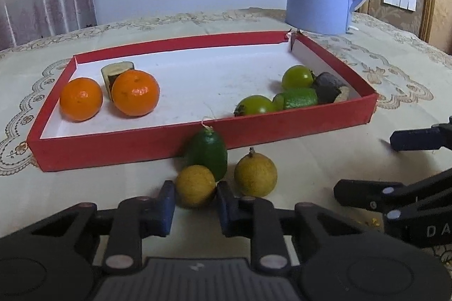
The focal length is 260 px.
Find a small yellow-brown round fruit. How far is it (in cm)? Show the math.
Position in the image: (195, 183)
Opposite edges: (189, 166), (203, 206)
Apparent span = √((203 − 189)² + (206 − 166)²) = 42 px
True span ≈ 2.5 cm
Distance from the camera = focal length × true span ÷ apparent span = 260 × 2.5 ÷ 42 = 15.5 cm
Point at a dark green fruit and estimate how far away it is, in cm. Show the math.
Position in the image: (205, 149)
Opposite edges: (189, 141), (227, 161)
Apparent span = √((227 − 189)² + (161 − 141)²) = 43 px
True span ≈ 2.9 cm
Distance from the camera = focal length × true span ÷ apparent span = 260 × 2.9 ÷ 43 = 17.5 cm
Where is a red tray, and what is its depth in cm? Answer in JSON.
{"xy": [203, 75], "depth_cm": 31.7}
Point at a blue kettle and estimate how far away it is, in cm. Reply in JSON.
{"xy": [320, 3], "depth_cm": 47.0}
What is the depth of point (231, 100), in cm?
26.9
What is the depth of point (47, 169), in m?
0.189
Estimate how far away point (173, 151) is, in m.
0.196
